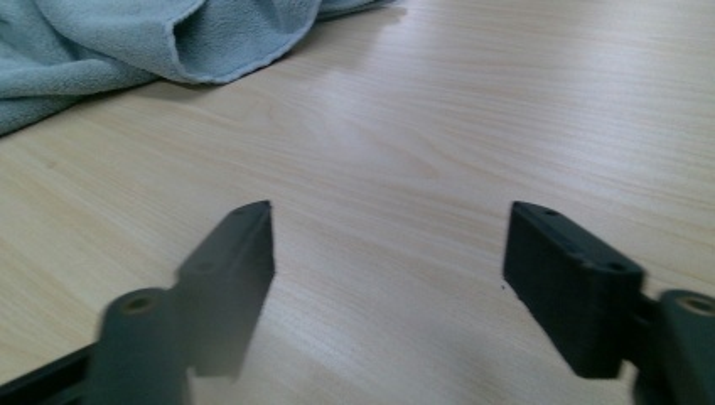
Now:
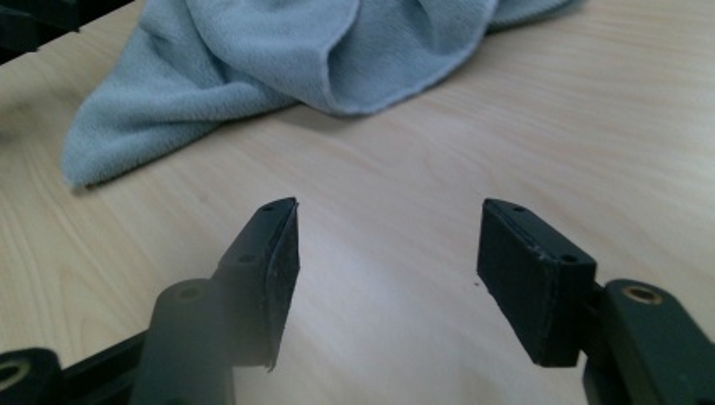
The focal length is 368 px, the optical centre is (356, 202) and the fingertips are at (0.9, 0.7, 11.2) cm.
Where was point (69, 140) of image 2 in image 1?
out of view
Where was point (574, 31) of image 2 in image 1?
[398, 16]
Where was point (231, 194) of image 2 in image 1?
[85, 160]
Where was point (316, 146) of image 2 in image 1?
[172, 112]
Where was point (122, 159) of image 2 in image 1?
out of view
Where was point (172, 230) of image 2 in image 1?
[18, 196]
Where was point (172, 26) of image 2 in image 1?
[9, 6]
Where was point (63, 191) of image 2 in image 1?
out of view
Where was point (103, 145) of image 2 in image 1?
out of view
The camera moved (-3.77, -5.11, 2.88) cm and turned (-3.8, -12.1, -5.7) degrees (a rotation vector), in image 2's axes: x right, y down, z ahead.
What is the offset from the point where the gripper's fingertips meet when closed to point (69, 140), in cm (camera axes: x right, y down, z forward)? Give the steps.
Match in image 1: out of view, so can't triangulate
Estimated depth ~ 25.1 cm
Right of the camera ~ -19.8 cm
Down from the camera ~ -4.2 cm
From the fingertips = (right, down, depth) - fingertips = (-19.8, -4.2, 25.1) - (0.9, 0.7, 11.2) = (-20.7, -4.9, 13.9) cm
If I closed now, would that point be between the fingertips? no
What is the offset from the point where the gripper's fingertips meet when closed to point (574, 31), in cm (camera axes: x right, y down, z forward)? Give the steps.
Match in image 1: (398, 16)
Lens distortion: small
Without the rotation = (398, 16) rotated by (3.8, 12.1, 5.7) degrees = (505, -18)
Shift in x = 505 - 574 = -69 px
Pixels from centre = 505 - 356 = 149 px
Depth = (focal length * move right - pixels from centre * move ahead) / shift = (368 * (-3.77) - 149 * 2.88) / (-69) = (-1387.36 - 429.12) / (-69) = -1816.48 / (-69) = 26.3 cm
Right of the camera ~ 15.7 cm
Down from the camera ~ -12.4 cm
From the fingertips = (right, down, depth) - fingertips = (15.7, -12.4, 26.3) - (0.9, 0.7, 11.2) = (14.8, -13.1, 15.1) cm
If I closed now, would that point be between the fingertips? no
